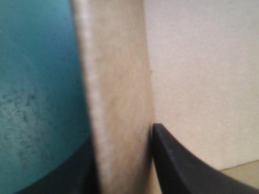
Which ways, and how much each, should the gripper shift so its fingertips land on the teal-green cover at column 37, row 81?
8.0 centimeters to the left, then 1.5 centimeters up, then 6.5 centimeters forward

